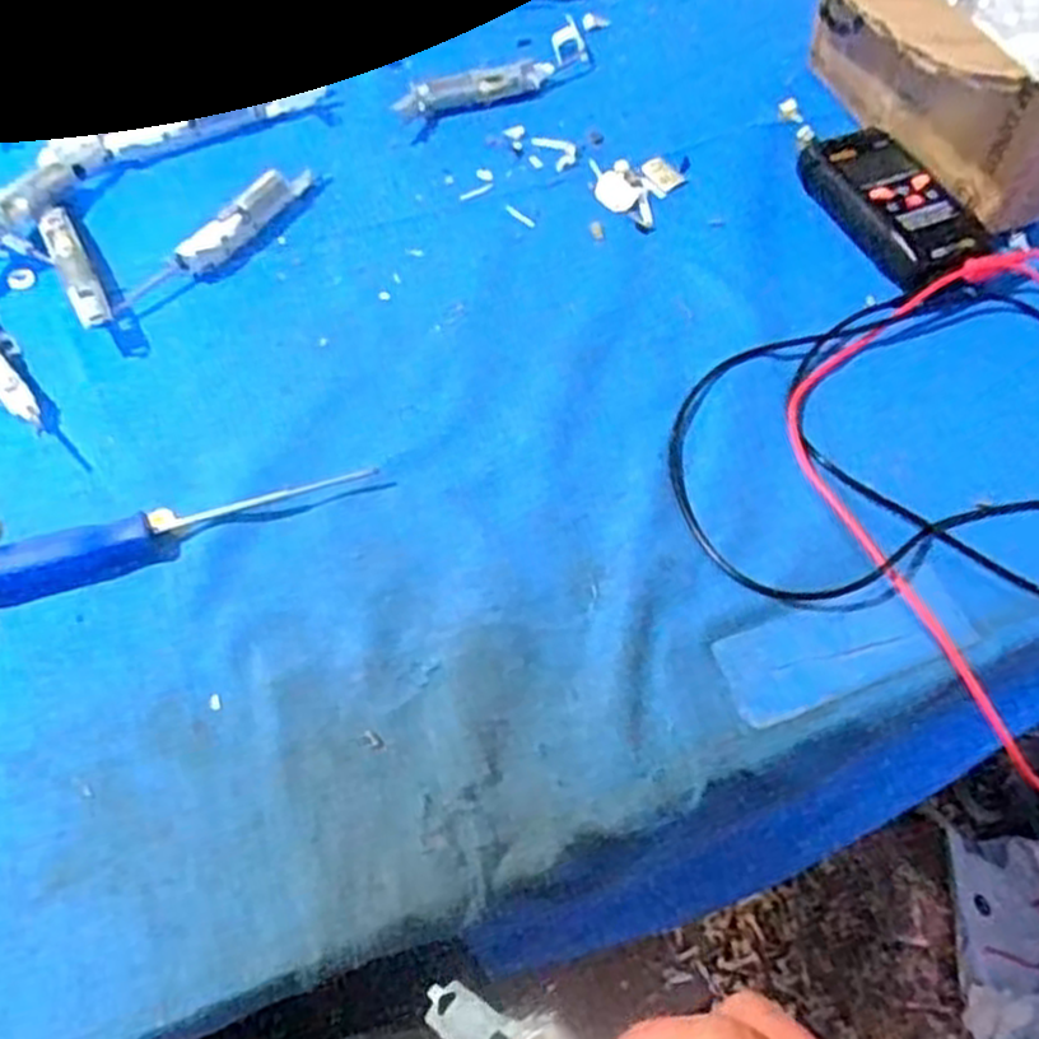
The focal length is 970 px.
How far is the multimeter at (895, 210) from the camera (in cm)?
55.4
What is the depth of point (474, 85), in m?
0.606
